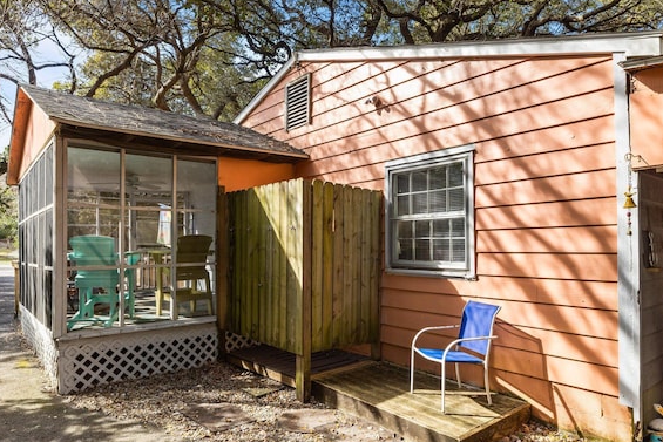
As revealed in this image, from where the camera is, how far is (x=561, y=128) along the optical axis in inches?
134

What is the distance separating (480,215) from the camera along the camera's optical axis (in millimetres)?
3967

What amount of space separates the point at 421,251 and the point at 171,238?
3.21 metres

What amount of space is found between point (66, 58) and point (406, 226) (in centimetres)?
1229

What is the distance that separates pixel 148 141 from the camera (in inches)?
197

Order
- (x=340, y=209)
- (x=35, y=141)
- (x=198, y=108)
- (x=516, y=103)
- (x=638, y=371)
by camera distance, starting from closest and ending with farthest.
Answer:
(x=638, y=371) → (x=516, y=103) → (x=340, y=209) → (x=35, y=141) → (x=198, y=108)

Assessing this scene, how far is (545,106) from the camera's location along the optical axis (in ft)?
11.6

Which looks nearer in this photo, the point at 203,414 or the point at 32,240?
the point at 203,414

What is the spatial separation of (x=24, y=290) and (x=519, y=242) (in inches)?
314

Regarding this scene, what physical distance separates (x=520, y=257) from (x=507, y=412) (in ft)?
4.29

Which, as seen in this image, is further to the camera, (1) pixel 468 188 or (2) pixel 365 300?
(2) pixel 365 300

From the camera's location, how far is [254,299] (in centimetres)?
503

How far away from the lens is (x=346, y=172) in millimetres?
5620

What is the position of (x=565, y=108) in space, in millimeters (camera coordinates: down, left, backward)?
(-939, -1949, -3401)

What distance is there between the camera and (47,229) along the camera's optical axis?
5.16 metres

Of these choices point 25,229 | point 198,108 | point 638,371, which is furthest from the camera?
point 198,108

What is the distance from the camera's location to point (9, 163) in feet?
27.0

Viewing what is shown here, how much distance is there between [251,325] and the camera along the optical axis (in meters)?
5.07

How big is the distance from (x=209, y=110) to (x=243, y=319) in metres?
11.0

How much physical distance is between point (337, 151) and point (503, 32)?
7.88 metres

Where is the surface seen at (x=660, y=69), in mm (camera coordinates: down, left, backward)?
(-1087, -2362, -2915)

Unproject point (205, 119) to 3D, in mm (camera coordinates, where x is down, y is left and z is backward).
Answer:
(-1749, 2149, -7167)

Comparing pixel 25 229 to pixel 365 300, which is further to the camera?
pixel 25 229
